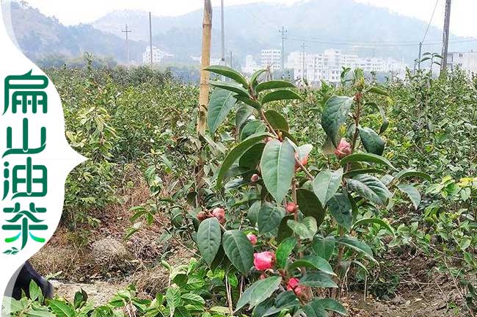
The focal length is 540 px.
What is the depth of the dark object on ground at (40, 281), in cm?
218.4
